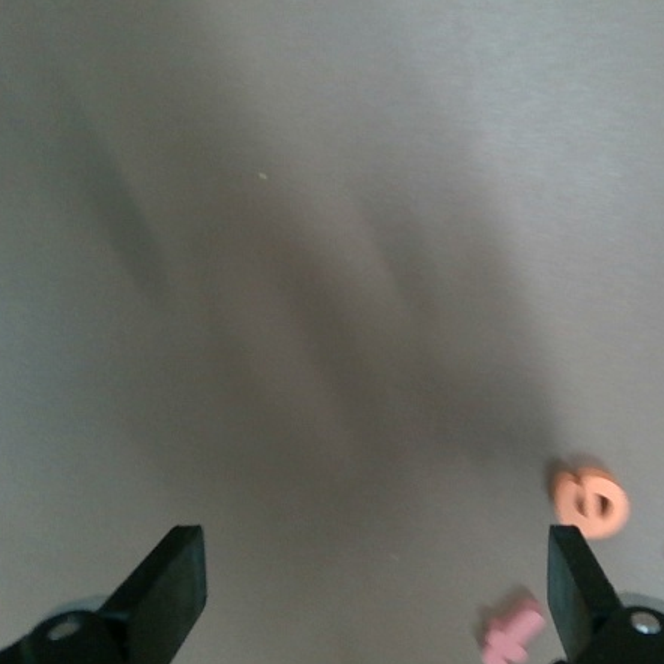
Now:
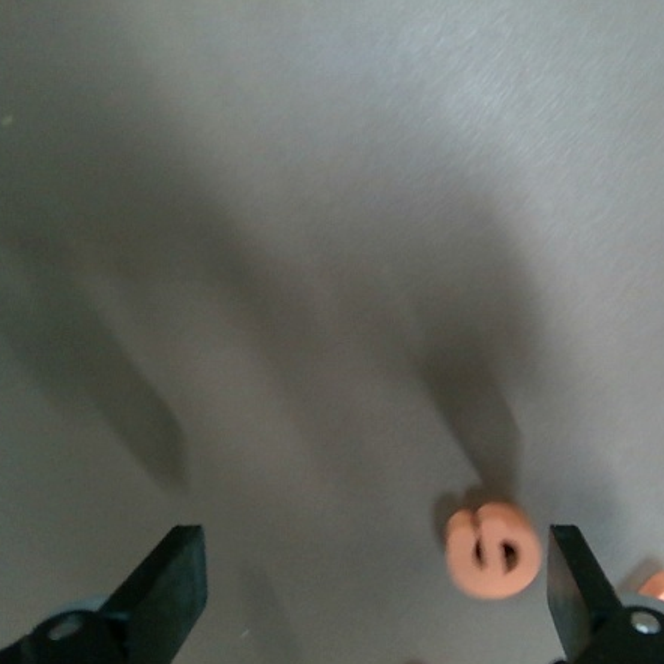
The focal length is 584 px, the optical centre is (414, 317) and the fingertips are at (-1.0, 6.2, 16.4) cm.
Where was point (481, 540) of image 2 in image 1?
[581, 493]
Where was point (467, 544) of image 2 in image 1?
[571, 495]
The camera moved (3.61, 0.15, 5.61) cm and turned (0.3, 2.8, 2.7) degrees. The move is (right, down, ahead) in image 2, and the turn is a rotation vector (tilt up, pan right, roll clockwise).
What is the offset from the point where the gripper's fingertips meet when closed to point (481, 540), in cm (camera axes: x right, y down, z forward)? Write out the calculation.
In image 1: (581, 493)
Lens distortion: small
Without the rotation = (581, 493) rotated by (-0.3, -2.8, -2.7) degrees = (559, 487)
Parallax in x = 559 - 481 = 78 px
Pixels from centre = 559 - 414 = 145 px
Depth = (focal length × move right - pixels from centre × move ahead) / parallax = (584 × 3.61 - 145 × 5.61) / 78 = (2108.24 - 813.45) / 78 = 1294.79 / 78 = 16.6 cm
Right of the camera = (x - centre x) × depth / focal length = (481 - 414) × 16.6 / 584 = 1.9 cm
Down from the camera = (y - centre y) × depth / focal length = (540 - 317) × 16.6 / 584 = 6.3 cm
From the fingertips = (right, down, depth) - fingertips = (1.9, 6.3, 16.6) - (-1.0, 6.2, 16.4) = (2.9, 0.1, 0.2) cm
Between the fingers? maybe
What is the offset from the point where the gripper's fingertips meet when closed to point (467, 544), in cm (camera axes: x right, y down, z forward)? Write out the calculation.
In image 1: (571, 495)
Lens distortion: small
Without the rotation = (571, 495) rotated by (-0.3, -2.8, -2.7) degrees = (549, 489)
Parallax in x = 549 - 467 = 82 px
Pixels from centre = 549 - 414 = 135 px
Depth = (focal length × move right - pixels from centre × move ahead) / parallax = (584 × 3.61 - 135 × 5.61) / 82 = (2108.24 - 757.35) / 82 = 1350.89 / 82 = 16.5 cm
Right of the camera = (x - centre x) × depth / focal length = (467 - 414) × 16.5 / 584 = 1.5 cm
Down from the camera = (y - centre y) × depth / focal length = (544 - 317) × 16.5 / 584 = 6.4 cm
From the fingertips = (right, down, depth) - fingertips = (1.5, 6.4, 16.5) - (-1.0, 6.2, 16.4) = (2.5, 0.2, 0.1) cm
Between the fingers? maybe
